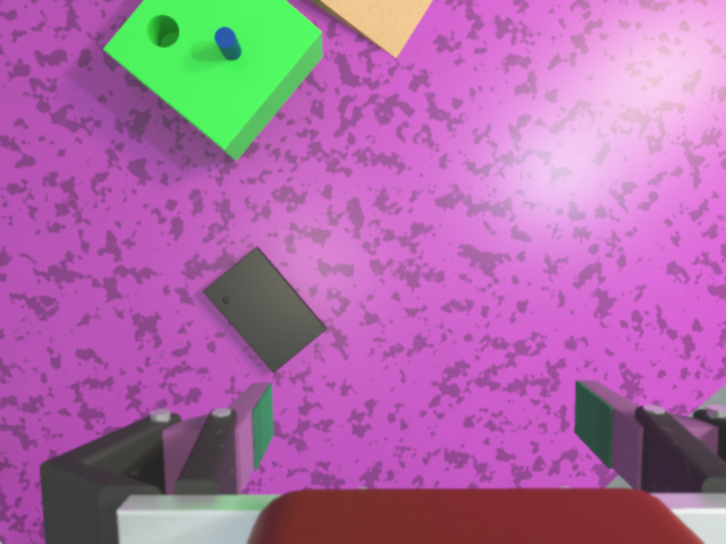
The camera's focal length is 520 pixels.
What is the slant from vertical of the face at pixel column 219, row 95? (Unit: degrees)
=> 90
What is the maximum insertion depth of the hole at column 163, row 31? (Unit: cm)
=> 2
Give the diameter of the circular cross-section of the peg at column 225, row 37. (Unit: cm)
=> 1
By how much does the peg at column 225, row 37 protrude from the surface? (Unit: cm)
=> 2
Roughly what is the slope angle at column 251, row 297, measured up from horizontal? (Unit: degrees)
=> 0
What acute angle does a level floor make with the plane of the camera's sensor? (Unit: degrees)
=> 5
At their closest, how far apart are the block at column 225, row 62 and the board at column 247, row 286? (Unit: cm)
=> 5
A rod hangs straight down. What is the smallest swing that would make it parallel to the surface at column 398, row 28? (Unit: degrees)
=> 80
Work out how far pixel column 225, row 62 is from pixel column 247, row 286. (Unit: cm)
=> 12
